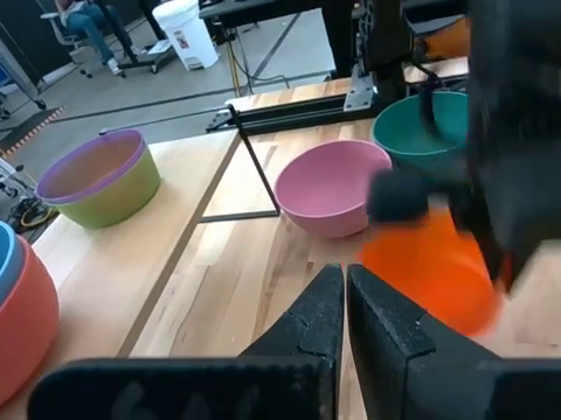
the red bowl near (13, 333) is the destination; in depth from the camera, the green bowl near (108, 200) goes closer
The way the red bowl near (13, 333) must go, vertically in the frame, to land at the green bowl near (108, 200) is up.
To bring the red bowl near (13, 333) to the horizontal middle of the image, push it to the right.
